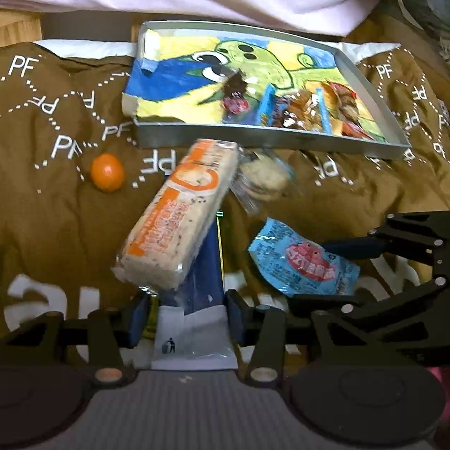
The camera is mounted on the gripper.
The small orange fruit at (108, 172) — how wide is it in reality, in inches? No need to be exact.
The real width of the small orange fruit at (108, 172) is roughly 1 in.
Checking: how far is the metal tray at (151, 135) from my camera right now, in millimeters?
The metal tray at (151, 135) appears at a camera distance of 229 mm.
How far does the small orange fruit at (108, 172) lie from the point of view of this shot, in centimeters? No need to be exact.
The camera is separated from the small orange fruit at (108, 172) by 21 cm.
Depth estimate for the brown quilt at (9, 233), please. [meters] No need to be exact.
The brown quilt at (9, 233) lies at roughly 0.16 m from the camera.
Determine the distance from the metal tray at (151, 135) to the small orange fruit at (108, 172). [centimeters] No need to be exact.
The small orange fruit at (108, 172) lies at a distance from the metal tray at (151, 135) of about 5 cm.
